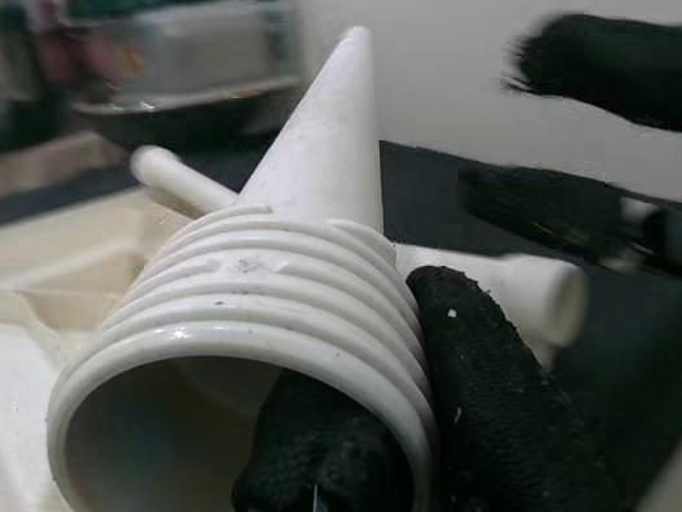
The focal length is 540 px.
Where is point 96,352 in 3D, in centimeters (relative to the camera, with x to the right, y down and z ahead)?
(-2.8, 1.1, 6.3)

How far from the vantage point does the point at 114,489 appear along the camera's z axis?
73 mm

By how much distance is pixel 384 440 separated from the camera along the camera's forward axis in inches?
2.30

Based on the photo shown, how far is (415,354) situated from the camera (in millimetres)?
69

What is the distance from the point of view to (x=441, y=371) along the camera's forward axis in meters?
0.066

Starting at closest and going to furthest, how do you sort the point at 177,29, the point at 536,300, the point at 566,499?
the point at 566,499 < the point at 536,300 < the point at 177,29

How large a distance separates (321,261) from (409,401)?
0.020 metres

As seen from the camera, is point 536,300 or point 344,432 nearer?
point 344,432

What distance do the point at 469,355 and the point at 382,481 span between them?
0.060ft

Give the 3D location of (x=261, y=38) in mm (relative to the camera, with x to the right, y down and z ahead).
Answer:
(-148, -403, 984)

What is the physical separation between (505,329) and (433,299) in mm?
11

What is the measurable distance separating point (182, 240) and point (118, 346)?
20 millimetres

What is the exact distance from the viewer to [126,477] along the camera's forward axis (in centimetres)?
7.5

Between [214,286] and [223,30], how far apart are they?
0.974 meters

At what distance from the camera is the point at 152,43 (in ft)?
2.941

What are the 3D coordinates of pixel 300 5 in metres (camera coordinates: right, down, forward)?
(-0.077, -0.474, 1.001)

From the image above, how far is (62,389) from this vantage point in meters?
0.064

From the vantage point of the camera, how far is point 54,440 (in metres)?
0.065

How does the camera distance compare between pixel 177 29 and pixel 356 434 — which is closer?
pixel 356 434

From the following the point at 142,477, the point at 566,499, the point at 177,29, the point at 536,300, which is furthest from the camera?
the point at 177,29

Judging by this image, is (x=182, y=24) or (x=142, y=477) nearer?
(x=142, y=477)

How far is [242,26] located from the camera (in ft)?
3.121
